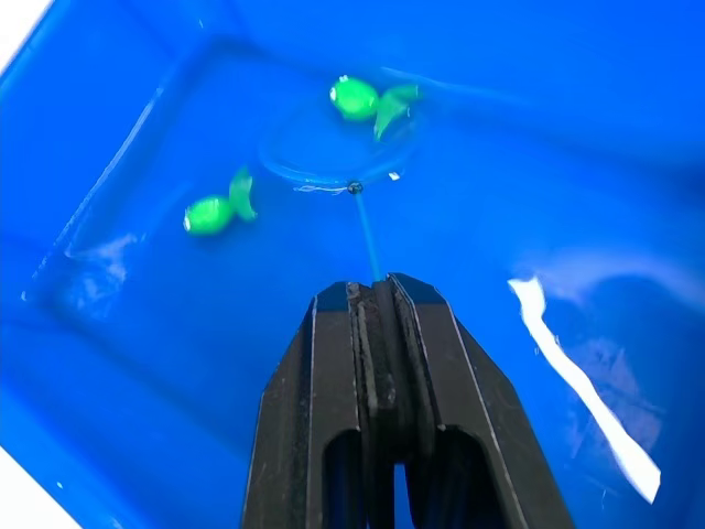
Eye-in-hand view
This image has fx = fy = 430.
Give the depth of the spot at pixel 368,338 relative to the camera.
Answer:
Approx. 6.9 cm.
Checking: how far is the spot at pixel 434,101 from my camera right now?
Answer:
Approx. 16.3 cm.
The spot at pixel 241,246 is it farther from camera than the spot at pixel 577,354?
Answer:
Yep.
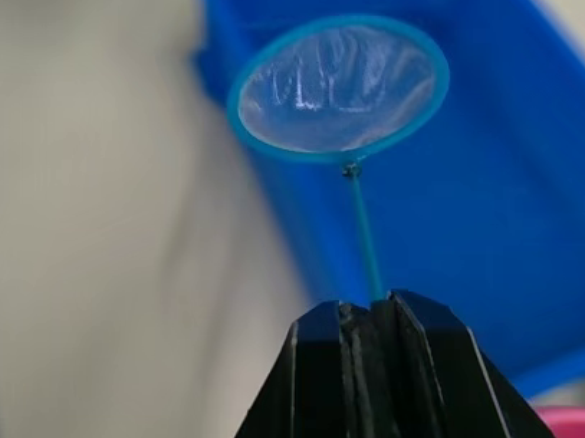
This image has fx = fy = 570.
Give the depth of the spot at pixel 105,286 relative to the camera.
Answer:
Approx. 25.5 cm.
Checking: how far is the spot at pixel 417,359 from my camera right now?
Answer:
Approx. 6.7 cm.
The spot at pixel 321,111 is it farther from camera than the spot at pixel 214,290?
Answer:
Nope.
